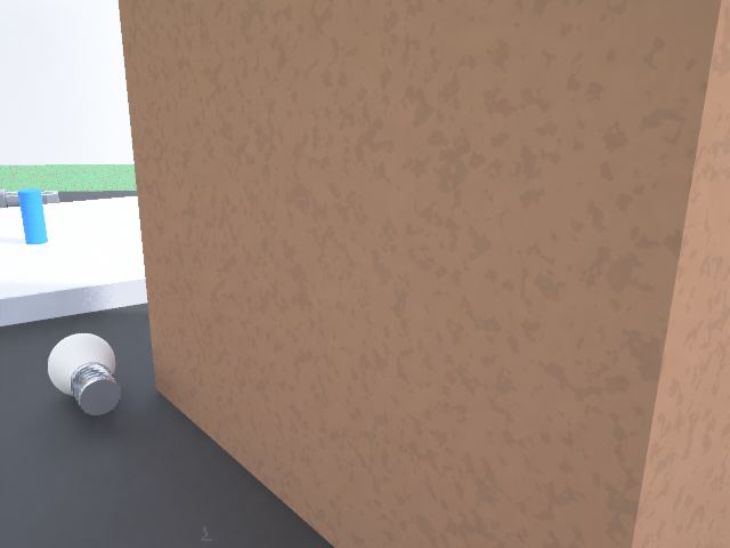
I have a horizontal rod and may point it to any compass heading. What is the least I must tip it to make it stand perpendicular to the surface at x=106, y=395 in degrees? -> 0
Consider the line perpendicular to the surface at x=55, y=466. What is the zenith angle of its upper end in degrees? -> 0
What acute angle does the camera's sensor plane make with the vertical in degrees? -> 18
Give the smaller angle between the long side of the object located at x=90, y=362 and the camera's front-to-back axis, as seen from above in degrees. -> 33
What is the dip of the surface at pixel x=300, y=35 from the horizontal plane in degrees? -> 90
